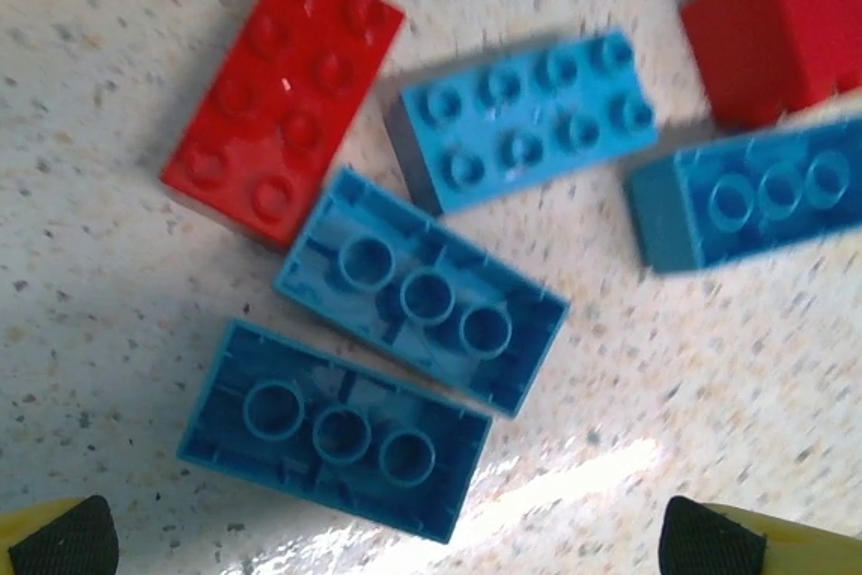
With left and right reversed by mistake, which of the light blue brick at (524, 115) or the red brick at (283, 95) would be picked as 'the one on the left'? the light blue brick
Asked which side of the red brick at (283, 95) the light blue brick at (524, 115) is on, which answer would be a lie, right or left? left
